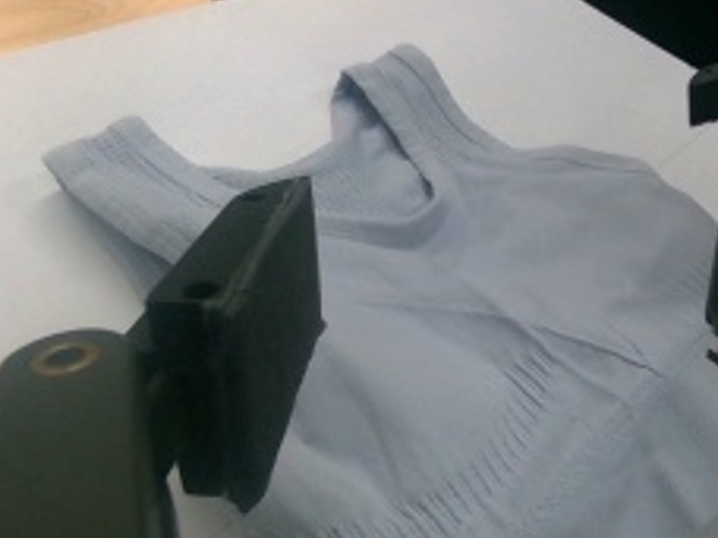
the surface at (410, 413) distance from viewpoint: 29.5 centimetres
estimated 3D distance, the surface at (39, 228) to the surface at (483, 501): 23.6 centimetres
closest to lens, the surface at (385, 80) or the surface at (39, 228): the surface at (39, 228)
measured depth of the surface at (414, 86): 43.4 centimetres
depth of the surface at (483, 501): 27.1 centimetres
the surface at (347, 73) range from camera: 43.1 centimetres
